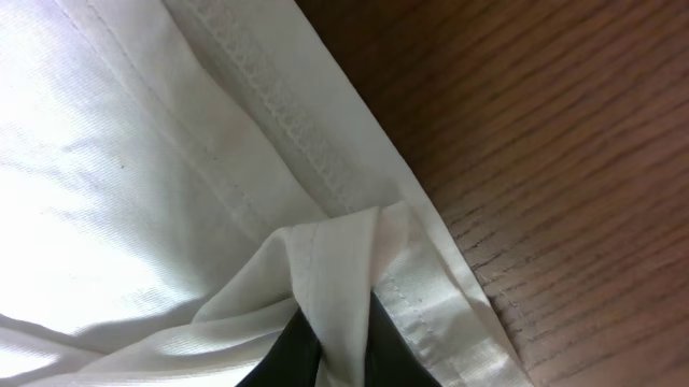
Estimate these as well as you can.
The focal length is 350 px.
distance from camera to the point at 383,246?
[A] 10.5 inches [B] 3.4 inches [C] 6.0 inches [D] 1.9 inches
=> [B]
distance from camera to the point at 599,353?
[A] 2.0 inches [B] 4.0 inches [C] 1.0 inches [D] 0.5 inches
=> [B]
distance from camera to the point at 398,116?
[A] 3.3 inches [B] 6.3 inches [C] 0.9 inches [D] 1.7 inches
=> [A]
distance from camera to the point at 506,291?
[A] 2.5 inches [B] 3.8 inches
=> [B]
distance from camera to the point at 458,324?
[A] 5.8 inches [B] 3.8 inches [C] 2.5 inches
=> [B]
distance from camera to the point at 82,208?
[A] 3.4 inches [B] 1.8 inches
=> [A]
